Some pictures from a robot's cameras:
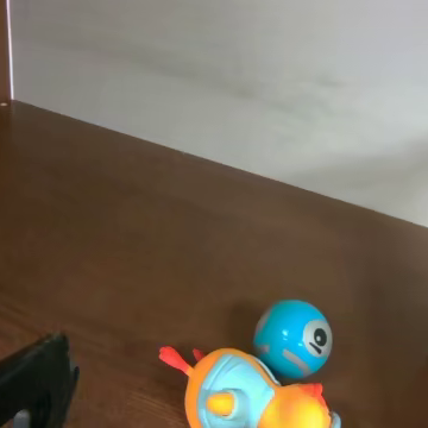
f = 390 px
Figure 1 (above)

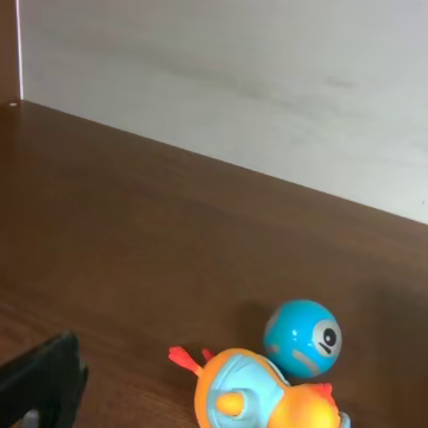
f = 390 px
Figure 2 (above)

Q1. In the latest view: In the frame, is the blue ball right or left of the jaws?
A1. right

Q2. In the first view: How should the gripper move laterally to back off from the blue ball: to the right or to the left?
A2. left

